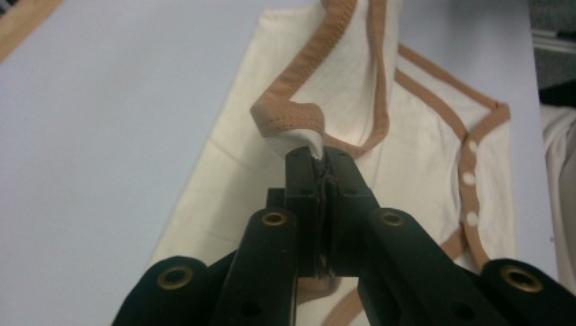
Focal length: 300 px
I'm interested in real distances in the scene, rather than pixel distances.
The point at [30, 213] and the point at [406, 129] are 29.5 cm apart.
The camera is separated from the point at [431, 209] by 19.8 cm.
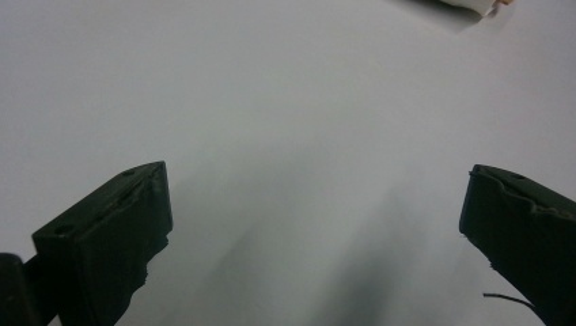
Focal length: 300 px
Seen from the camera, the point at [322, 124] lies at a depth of 15.7 cm.
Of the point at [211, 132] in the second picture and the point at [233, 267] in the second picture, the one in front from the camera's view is the point at [233, 267] in the second picture.
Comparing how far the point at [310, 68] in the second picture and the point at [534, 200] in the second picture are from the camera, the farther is the point at [310, 68] in the second picture.
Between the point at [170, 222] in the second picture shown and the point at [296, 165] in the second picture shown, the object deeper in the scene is the point at [296, 165] in the second picture shown.
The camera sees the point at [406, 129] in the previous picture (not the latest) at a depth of 22.8 cm.
